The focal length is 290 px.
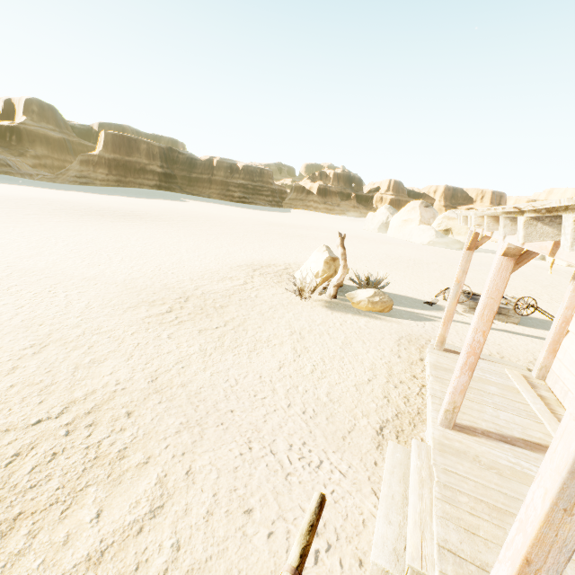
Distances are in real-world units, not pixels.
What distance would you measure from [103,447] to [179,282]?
699 centimetres

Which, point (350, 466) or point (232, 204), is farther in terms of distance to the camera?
point (232, 204)

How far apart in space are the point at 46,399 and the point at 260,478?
332 centimetres

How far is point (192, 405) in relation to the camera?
14.4ft

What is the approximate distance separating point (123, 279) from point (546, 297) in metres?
19.8

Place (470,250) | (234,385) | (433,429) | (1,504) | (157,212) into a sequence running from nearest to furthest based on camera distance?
1. (1,504)
2. (433,429)
3. (234,385)
4. (470,250)
5. (157,212)

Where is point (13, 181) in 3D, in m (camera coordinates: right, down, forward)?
(-55.87, -21.74, 58.72)

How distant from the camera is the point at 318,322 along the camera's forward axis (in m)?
8.09

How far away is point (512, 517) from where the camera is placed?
2.86m

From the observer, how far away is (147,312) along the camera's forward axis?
7.39 m

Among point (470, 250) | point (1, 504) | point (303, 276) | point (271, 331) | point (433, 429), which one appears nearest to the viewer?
point (1, 504)

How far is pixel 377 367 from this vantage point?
6.18 metres

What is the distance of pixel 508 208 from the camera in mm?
2141

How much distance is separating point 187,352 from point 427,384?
15.7 feet

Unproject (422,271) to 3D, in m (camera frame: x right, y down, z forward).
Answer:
(8.42, -0.98, 17.91)

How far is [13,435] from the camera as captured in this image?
3539mm

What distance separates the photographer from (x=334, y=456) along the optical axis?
12.5 feet

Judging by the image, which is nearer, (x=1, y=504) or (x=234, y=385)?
(x=1, y=504)

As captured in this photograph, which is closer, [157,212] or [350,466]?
[350,466]

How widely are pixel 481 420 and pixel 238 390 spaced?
147 inches

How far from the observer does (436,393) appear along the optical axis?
4.75 metres

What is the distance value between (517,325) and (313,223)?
141 ft

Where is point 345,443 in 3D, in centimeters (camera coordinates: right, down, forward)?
(82, 220, 406)
